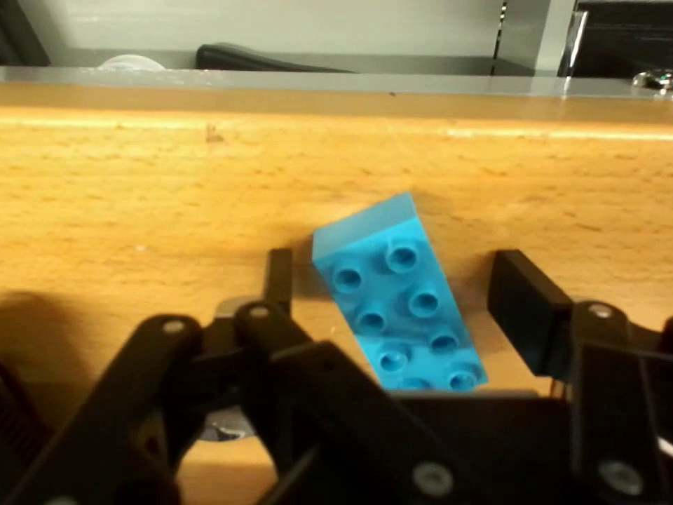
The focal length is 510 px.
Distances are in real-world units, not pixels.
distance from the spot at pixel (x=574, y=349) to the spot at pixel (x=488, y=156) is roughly 68 mm
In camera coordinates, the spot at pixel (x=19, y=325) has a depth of 190 mm.
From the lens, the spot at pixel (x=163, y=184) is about 157 mm away.
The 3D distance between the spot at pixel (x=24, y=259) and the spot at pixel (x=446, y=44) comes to 264 mm.
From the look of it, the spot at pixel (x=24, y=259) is 173 mm from the camera.
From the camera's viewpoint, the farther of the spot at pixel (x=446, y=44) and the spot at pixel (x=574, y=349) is the spot at pixel (x=446, y=44).
